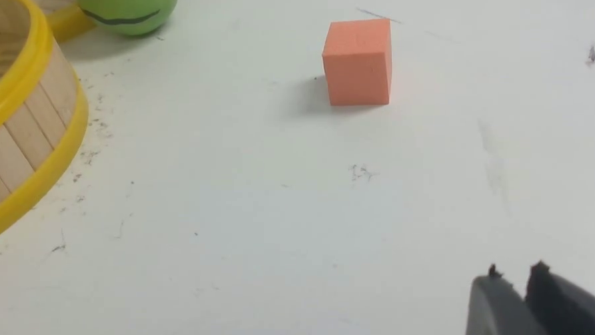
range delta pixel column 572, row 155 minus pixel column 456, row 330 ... 5.6cm
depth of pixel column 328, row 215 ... 29.7cm
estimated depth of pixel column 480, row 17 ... 39.6cm
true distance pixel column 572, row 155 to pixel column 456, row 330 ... 11.4cm
